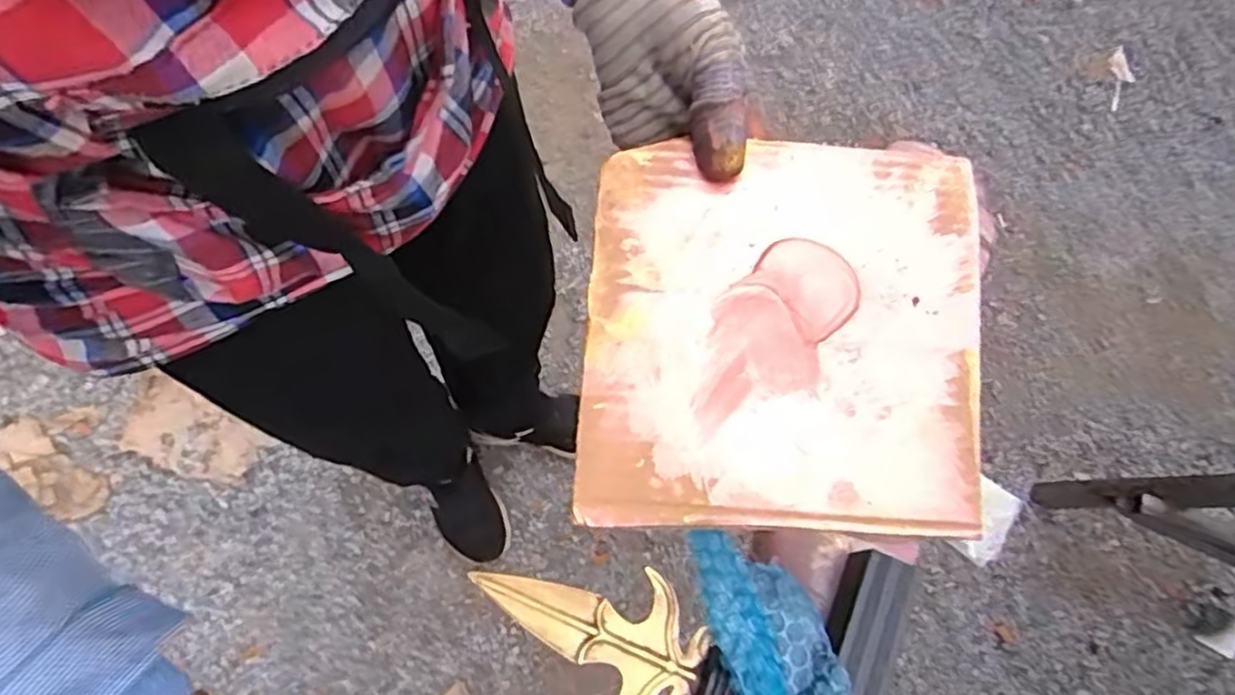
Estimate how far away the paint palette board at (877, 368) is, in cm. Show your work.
Edge pixels: (584, 343), (980, 343)
True size: about 18.0 cm
Size in pixels = 980 - 584 = 396 px
Focal length: about 730 px
Distance = focal length * true size / size in pixels = 730 * 18.0 / 396 = 33.2 cm
